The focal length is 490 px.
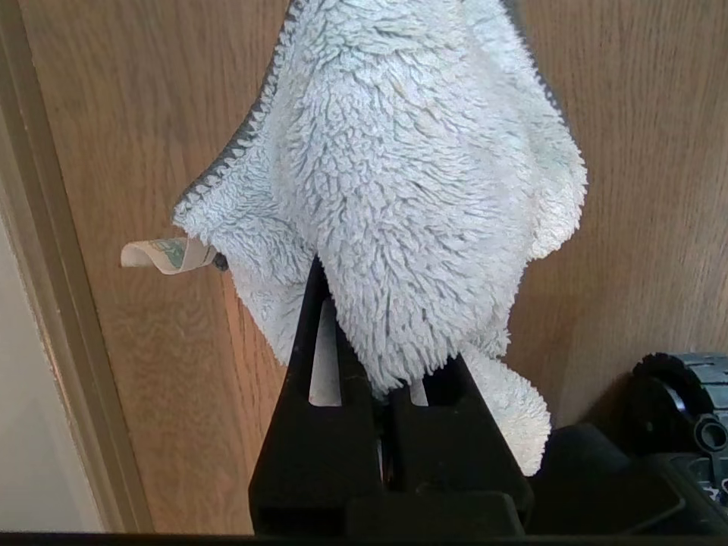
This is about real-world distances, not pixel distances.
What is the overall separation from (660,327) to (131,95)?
548 mm

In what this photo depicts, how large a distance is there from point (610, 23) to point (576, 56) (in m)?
0.03

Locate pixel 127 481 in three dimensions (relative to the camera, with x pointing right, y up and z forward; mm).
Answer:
(-285, -253, 567)

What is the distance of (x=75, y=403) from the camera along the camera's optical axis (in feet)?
1.55

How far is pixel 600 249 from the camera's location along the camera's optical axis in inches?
19.12

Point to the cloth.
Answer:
(396,190)

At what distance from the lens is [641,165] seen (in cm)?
46.1

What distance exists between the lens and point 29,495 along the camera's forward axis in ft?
1.37

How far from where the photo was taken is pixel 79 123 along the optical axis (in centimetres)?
41.5

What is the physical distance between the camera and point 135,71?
0.40 m

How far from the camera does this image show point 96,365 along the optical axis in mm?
496

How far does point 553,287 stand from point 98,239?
0.45 m

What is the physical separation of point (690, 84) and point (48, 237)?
57.8cm

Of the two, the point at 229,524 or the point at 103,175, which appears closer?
the point at 103,175

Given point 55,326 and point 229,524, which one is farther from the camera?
point 229,524

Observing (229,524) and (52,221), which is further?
(229,524)

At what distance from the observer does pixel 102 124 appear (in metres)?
0.42

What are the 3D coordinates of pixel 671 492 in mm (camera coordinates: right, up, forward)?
(202, -145, 340)
